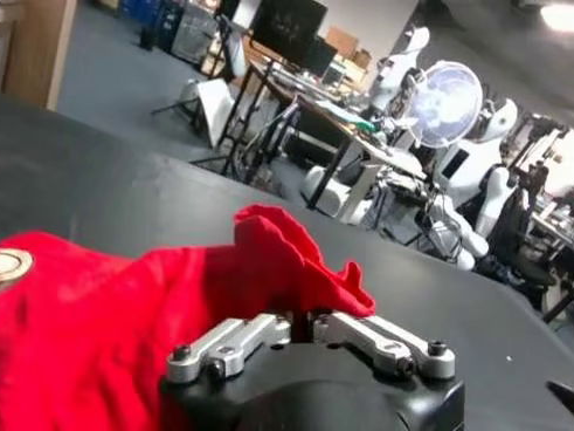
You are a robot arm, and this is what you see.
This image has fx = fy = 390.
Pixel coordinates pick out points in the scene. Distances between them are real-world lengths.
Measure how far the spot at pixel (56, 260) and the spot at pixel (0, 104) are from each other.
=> Approx. 1.0 feet
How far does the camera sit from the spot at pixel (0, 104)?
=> Approx. 1.5 feet
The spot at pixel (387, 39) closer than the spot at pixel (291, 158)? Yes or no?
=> No
